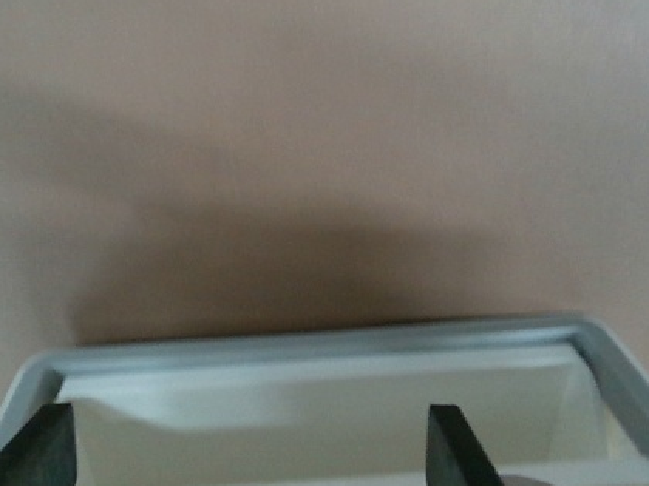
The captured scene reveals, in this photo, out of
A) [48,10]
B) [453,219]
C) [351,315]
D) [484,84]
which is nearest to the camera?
[48,10]

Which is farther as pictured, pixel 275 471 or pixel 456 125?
pixel 275 471

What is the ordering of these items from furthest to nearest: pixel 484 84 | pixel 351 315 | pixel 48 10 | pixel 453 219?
pixel 351 315, pixel 453 219, pixel 484 84, pixel 48 10

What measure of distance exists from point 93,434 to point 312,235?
0.148 meters

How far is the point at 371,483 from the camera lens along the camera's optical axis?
0.238 metres

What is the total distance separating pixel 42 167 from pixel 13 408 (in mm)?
107

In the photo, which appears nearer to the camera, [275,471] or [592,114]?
[592,114]

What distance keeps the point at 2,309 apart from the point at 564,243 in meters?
0.273

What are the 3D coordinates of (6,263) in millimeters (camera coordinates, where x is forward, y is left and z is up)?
(273, 149, -10)

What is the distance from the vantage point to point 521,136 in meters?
0.257

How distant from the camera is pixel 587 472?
0.238m

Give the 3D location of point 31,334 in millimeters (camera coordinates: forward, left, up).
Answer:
(295, 148, -46)

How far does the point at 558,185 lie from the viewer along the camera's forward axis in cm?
27.1

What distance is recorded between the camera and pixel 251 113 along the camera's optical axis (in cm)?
24.3

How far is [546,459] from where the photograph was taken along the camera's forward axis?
1.080ft

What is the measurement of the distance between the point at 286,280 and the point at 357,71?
4.14 inches

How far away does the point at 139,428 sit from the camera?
29.3 centimetres

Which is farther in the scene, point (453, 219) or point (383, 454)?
point (383, 454)

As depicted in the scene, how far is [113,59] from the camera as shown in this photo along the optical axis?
227 millimetres

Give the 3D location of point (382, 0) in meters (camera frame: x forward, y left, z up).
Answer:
(0.223, -0.022, 0.092)

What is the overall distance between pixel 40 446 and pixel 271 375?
0.164 meters

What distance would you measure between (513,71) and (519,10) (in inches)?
0.95

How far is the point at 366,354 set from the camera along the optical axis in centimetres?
29.4
